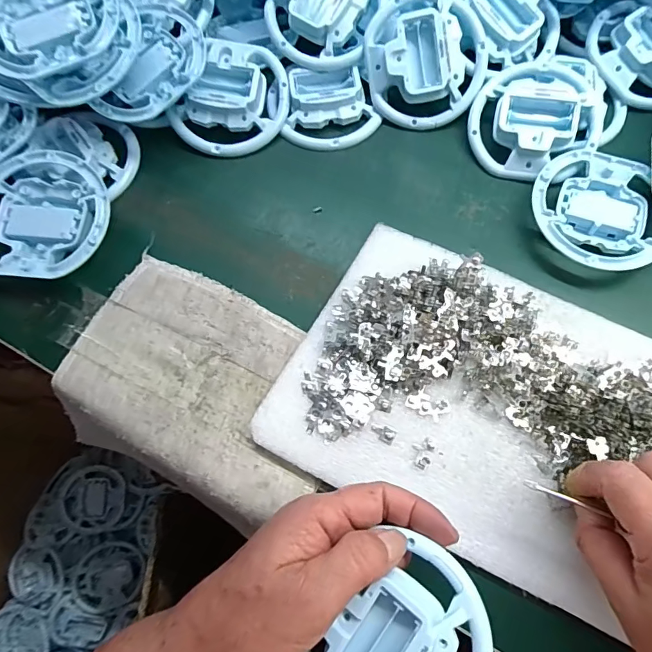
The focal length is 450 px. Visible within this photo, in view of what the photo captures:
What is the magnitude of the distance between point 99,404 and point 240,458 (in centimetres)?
11.0

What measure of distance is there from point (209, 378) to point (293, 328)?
0.221 feet

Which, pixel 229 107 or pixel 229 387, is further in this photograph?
pixel 229 107

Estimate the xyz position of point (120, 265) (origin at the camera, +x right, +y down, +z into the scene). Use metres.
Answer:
(-0.154, -0.045, 0.362)

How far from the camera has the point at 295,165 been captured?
0.391 m

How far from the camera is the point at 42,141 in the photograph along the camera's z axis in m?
0.408

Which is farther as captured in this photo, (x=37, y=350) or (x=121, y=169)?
(x=121, y=169)

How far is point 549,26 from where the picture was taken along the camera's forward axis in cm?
38.1

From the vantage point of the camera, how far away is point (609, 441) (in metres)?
0.259

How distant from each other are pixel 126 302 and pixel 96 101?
169mm

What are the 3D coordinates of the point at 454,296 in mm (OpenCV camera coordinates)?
(89, -20, 300)

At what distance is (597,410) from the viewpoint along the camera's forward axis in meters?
0.269

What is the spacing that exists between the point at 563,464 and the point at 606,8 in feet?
1.357

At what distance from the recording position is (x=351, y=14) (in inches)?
15.12

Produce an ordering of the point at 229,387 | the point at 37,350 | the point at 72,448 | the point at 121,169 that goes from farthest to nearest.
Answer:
the point at 72,448, the point at 121,169, the point at 37,350, the point at 229,387

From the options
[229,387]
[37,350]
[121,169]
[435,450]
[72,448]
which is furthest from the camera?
[72,448]

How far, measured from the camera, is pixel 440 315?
29.4 centimetres

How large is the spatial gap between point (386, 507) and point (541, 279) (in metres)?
0.211

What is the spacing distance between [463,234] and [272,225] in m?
0.154

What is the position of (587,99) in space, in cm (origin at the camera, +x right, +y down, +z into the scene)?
(21.3, -18.3, 34.8)

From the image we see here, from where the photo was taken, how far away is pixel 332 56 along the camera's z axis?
0.395 meters

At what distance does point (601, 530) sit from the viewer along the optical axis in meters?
0.225

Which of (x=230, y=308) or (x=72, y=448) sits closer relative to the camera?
(x=230, y=308)
